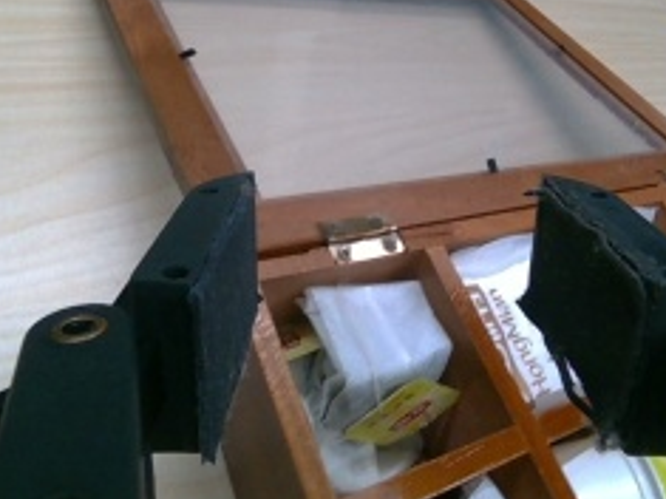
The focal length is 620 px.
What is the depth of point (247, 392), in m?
0.156
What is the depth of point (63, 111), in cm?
23.1
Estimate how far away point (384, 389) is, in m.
0.161
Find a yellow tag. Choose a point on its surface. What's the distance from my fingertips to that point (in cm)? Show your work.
Where the fingertips would meet: at (401, 228), depth ~ 11.2 cm
Yellow tag: at (398, 412), depth ~ 16.7 cm
Forward = object depth - fingertip depth = 16.7 - 11.2 = 5.5 cm
Right of the fingertips ~ 0.4 cm
Down from the fingertips ~ 5.4 cm
Straight-line distance = sqrt(forward**2 + right**2 + down**2) = sqrt(5.5**2 + 0.4**2 + 5.4**2) = 7.7 cm
